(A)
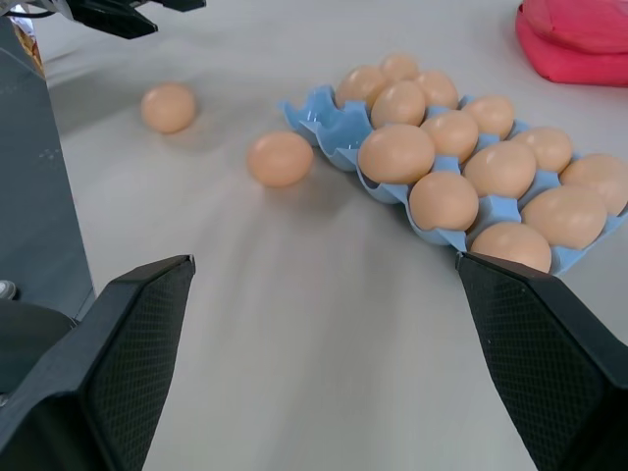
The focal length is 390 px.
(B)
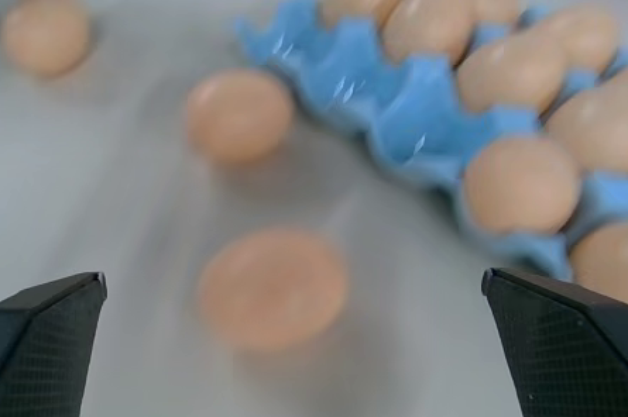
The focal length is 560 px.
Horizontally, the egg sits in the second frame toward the right.
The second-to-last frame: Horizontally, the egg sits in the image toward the right.
